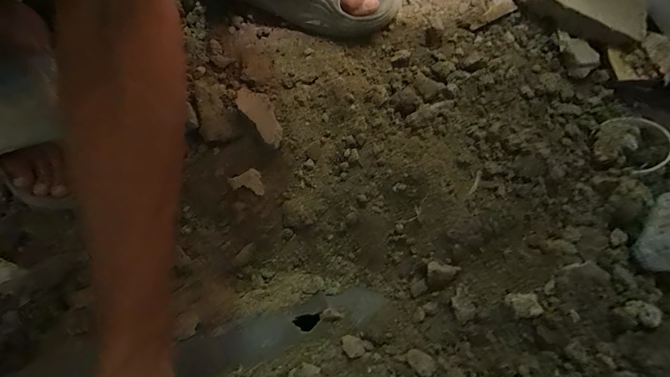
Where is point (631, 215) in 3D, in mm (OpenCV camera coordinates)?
(287, 26, 335)

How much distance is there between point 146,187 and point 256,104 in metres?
0.17

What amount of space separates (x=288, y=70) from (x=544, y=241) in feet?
1.15

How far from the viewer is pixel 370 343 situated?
336 millimetres

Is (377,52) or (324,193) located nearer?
(324,193)

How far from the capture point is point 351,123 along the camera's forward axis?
1.286ft

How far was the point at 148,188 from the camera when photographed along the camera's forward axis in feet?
0.82

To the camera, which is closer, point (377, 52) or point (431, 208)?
point (431, 208)

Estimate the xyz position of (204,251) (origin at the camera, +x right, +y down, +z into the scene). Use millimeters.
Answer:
(-148, 72, 394)

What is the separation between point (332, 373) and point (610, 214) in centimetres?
31.5

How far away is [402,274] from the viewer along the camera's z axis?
14.34 inches

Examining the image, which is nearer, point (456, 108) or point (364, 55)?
point (456, 108)

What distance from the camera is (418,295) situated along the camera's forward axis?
346mm

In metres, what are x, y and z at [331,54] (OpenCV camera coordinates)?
(-0.005, -0.173, 0.448)

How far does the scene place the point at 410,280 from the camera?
1.174 ft

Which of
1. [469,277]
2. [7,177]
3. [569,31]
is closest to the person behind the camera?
[469,277]

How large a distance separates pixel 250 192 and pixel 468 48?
1.042ft

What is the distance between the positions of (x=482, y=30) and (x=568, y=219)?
0.25 metres

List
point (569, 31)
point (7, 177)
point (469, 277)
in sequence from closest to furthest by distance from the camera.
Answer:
1. point (469, 277)
2. point (7, 177)
3. point (569, 31)

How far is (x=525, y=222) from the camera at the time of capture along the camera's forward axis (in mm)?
354

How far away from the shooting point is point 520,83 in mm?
419

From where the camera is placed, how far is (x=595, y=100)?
0.41 m

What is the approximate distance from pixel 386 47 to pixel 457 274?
0.952ft
